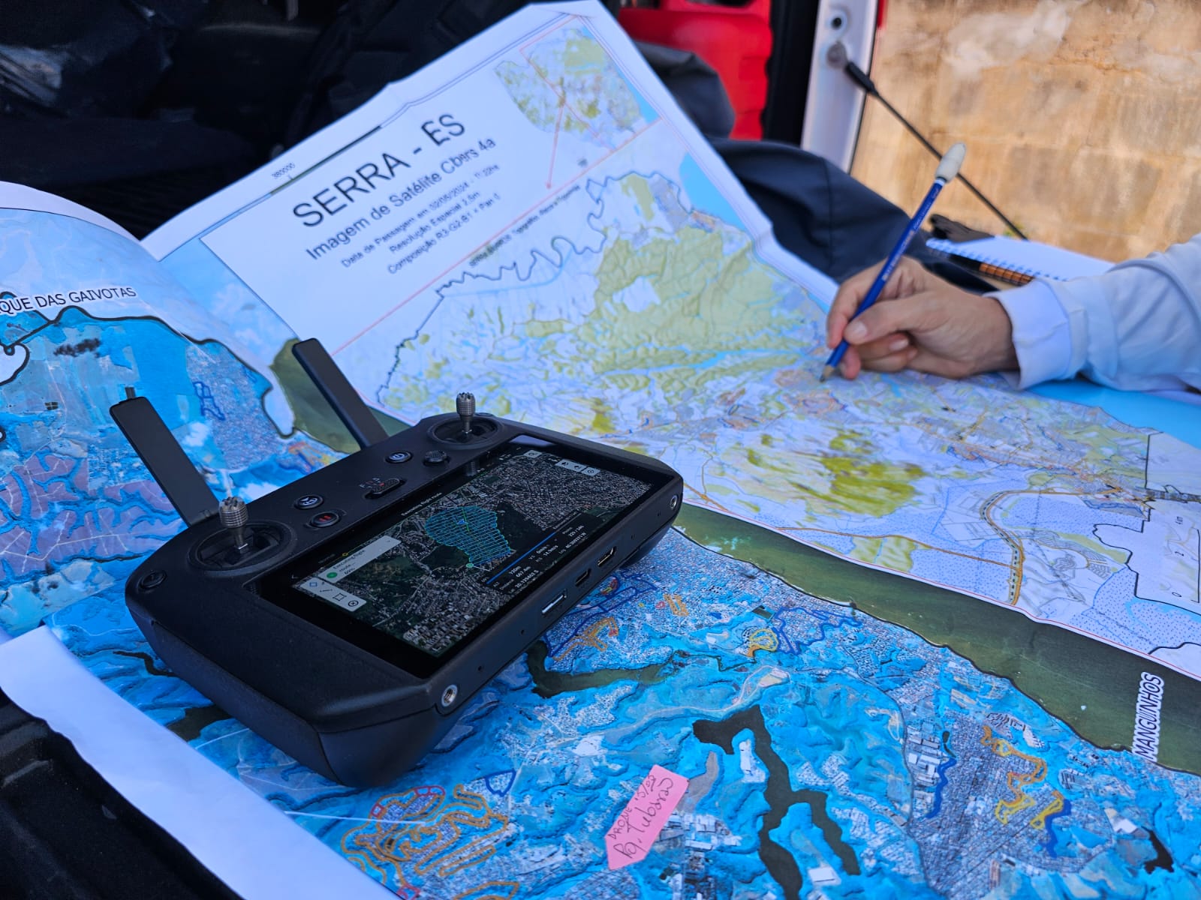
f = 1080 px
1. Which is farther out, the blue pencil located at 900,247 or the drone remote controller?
The blue pencil.
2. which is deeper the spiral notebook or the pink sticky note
The spiral notebook.
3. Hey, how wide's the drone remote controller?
Approximately 18cm.
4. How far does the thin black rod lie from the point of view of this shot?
Approximately 82cm.
